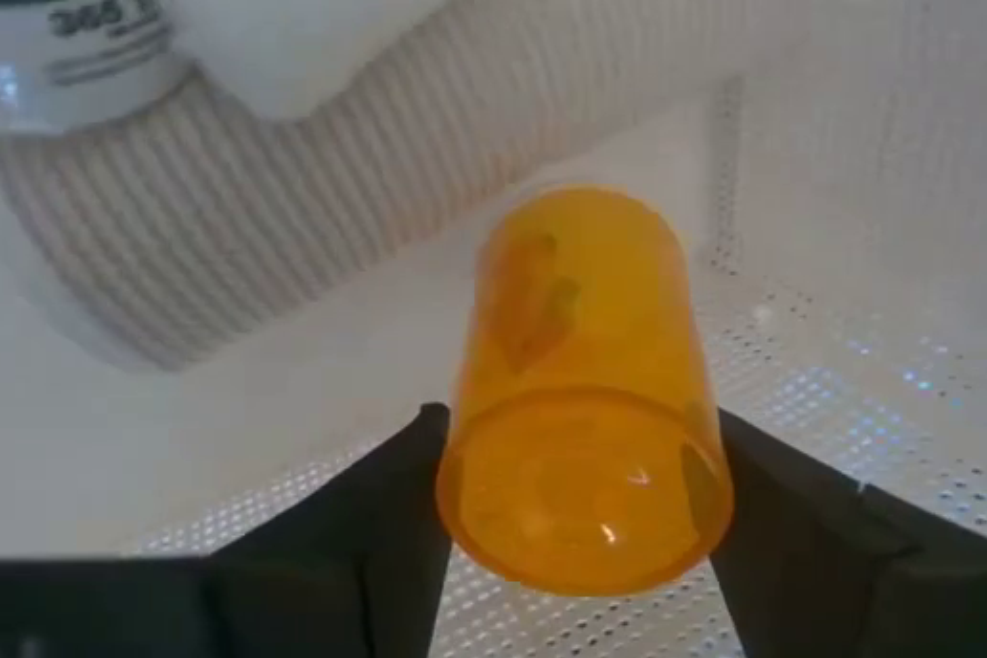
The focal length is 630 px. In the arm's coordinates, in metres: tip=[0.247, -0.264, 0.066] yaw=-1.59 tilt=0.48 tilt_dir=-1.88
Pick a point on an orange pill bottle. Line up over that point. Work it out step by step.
Orange pill bottle: pixel (582, 391)
Where the gripper would land: (563, 449)
Offset right in the image ≈ -0.010 m (measured in the arm's xy plane; from this camera angle, the point appears right of the landing spot)
Offset up in the image ≈ 0.026 m
Image right, in the arm's axes = (cos(yaw), sin(yaw)) = (cos(-1.59), sin(-1.59)) = (-0.019, -1.000)
Image up, in the arm's axes = (-sin(yaw), cos(yaw)) = (1.000, -0.019)
Move = offset right * image right + offset up * image up = -0.010 * (-0.019, -1.000) + 0.026 * (1.000, -0.019) = (0.026, 0.010) m
New position = tip + move = (0.247, -0.264) + (0.026, 0.010) = (0.273, -0.254) m
Length of the move = sqrt(0.026^2 + 0.010^2) = 0.028 m
Lined up already (within 0.02 m)? 0.028 >= 0.02, so no
